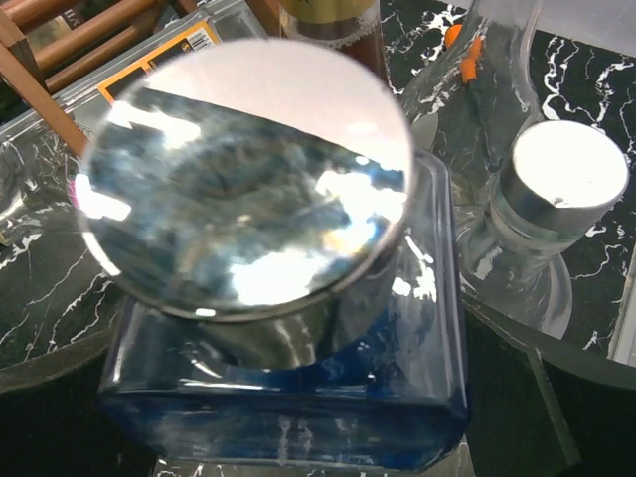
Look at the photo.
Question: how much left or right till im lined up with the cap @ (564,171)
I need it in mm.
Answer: 71 millimeters to the right

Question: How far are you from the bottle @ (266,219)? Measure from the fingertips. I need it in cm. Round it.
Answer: 11 centimeters

